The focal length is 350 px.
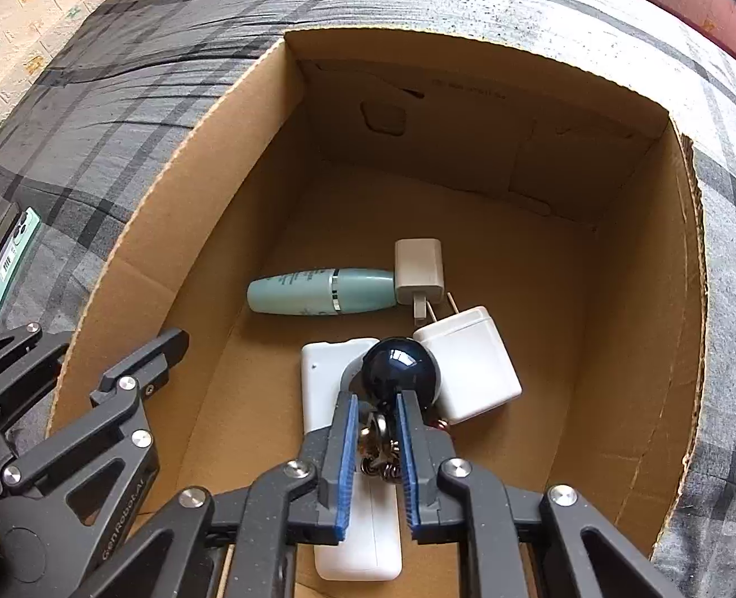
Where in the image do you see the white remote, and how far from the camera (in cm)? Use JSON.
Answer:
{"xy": [326, 383], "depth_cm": 17.8}

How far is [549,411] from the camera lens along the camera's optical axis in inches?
6.67

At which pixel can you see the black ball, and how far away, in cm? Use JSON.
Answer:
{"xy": [400, 369], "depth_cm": 13.6}

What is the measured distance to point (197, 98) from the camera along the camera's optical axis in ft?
1.048

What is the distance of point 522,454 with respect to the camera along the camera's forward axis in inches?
6.44

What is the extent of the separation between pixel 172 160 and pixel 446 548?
0.780 feet

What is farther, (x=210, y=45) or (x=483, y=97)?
(x=210, y=45)

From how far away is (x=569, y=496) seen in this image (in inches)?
2.32

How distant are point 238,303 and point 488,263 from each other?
0.160 meters

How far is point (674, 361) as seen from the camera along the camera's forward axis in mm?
84

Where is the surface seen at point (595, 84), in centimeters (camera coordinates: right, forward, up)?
(10.7, 11.5, 10.4)

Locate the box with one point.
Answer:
(688, 316)

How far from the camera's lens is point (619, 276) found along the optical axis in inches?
5.94

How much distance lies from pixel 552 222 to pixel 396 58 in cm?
14.5

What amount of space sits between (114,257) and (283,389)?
12.2cm

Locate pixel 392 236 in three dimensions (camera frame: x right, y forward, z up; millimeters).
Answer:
(15, 221, 41)

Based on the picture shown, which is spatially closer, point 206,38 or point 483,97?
point 483,97

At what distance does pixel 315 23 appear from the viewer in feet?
1.155

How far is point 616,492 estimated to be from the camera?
8.9cm

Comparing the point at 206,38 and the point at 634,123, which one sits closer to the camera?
the point at 634,123
